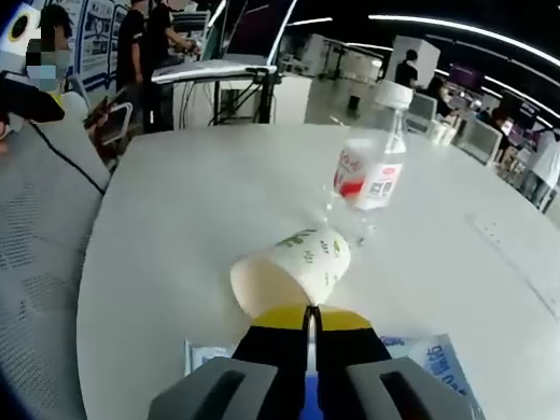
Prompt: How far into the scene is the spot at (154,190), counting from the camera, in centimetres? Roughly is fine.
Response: about 29 cm

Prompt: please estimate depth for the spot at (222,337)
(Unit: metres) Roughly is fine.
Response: about 0.15 m

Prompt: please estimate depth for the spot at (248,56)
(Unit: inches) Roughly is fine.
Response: about 19 in

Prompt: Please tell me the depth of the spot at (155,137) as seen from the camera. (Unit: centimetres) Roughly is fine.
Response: about 44 cm

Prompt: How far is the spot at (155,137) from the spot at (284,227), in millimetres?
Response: about 384 mm

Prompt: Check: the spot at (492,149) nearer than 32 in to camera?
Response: no

